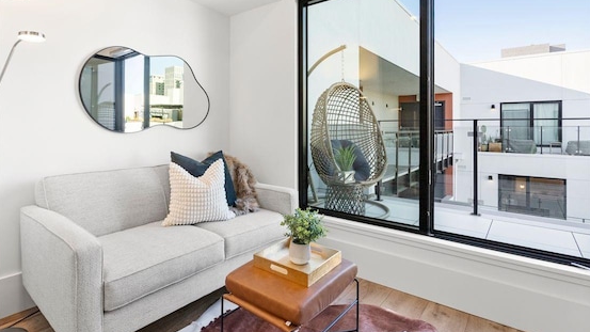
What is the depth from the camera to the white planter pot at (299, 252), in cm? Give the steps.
Edges: (299, 241), (299, 265)
Actual size parallel to the image plane ≈ 11.3 cm
Apparent size = 265 - 241 = 24 px
Focal length ≈ 320 px
Depth = focal length × actual size / apparent size = 320 × 11.3 / 24 = 150.7 cm
